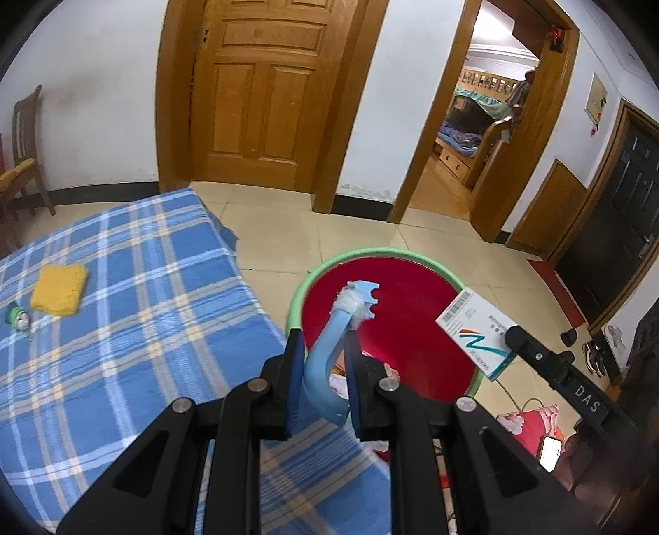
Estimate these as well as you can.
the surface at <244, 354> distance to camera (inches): 7.2
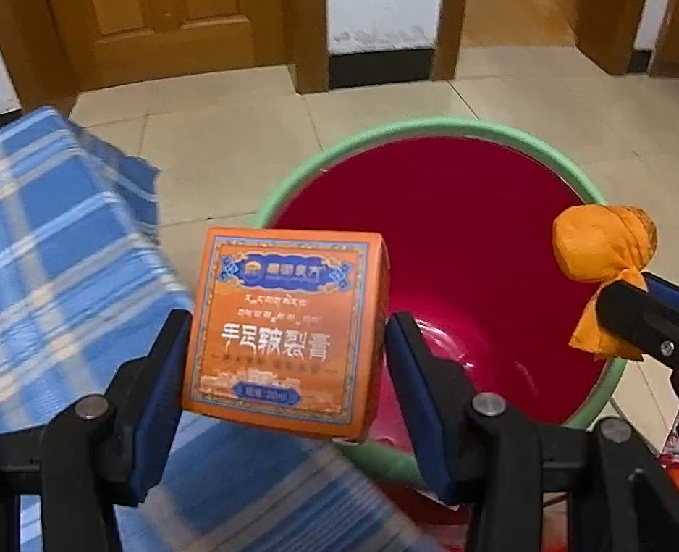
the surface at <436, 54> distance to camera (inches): 50.2
